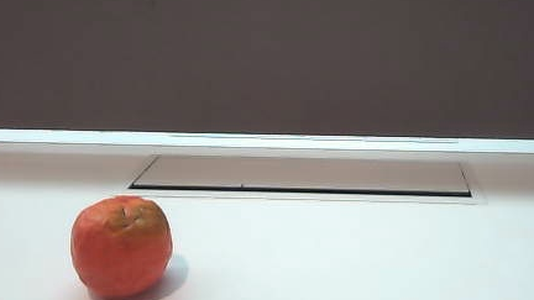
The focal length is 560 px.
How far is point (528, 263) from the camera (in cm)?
47.9
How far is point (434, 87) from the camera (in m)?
0.684
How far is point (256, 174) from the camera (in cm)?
64.5
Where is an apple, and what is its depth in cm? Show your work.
Location: (121, 238)
Endpoints: (109, 198), (133, 293)
Size in the image = √((133 - 109)² + (293 - 198)²) = 98 px
Real size ≈ 7.3 cm
Depth = focal length · real size / size in the image = 560 · 7.3 / 98 = 41.7 cm
